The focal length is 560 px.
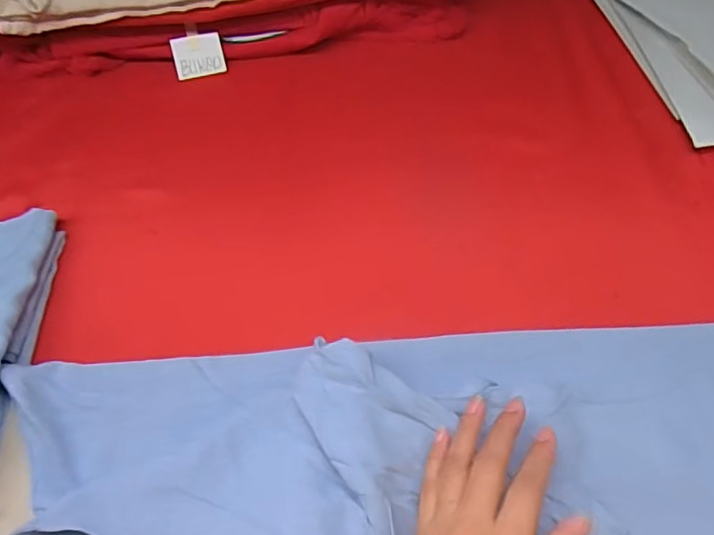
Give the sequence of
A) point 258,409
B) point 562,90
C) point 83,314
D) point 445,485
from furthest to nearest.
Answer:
point 562,90
point 83,314
point 258,409
point 445,485

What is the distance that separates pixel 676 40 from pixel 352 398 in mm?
488

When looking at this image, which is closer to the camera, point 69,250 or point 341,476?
point 341,476

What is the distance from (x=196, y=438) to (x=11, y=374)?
152 mm

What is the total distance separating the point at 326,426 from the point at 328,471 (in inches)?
1.10

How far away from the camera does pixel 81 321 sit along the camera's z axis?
0.464 metres

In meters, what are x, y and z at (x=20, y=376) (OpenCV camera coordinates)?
(-0.252, 0.081, 0.411)

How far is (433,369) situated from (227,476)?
6.19 inches

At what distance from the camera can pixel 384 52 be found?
0.609m

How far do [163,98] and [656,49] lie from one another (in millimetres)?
511

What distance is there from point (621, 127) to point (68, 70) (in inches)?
22.80

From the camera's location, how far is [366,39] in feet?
2.008

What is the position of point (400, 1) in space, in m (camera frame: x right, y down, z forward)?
(0.045, -0.281, 0.589)

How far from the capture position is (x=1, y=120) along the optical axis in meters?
0.583

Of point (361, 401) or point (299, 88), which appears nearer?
point (361, 401)

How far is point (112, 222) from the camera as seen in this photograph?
0.515 metres

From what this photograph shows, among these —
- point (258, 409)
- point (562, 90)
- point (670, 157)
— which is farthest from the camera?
point (562, 90)

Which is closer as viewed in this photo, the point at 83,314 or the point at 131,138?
the point at 83,314

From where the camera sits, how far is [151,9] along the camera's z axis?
54.3 cm

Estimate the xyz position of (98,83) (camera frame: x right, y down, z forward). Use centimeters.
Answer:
(-28.4, -20.2, 60.3)

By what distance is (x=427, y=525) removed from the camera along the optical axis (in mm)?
330

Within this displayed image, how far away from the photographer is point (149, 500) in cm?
36.7

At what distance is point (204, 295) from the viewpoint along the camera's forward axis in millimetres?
511
